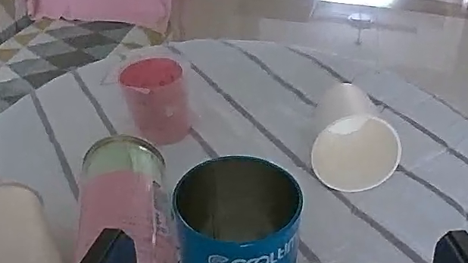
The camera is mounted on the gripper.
- With the gripper opened to 3 centimetres, will the pink cup fit between the fingers? Reply YES or NO.
- NO
- Of the pink cup and the blue tin, which is a longer way from the camera? Reply in plain English.
- Depth comparison of the pink cup and the blue tin: the farther is the pink cup.
- Measure longest side of the pink cup. Round it. Reply in plain English.
- The overall length of the pink cup works out to 9 centimetres.
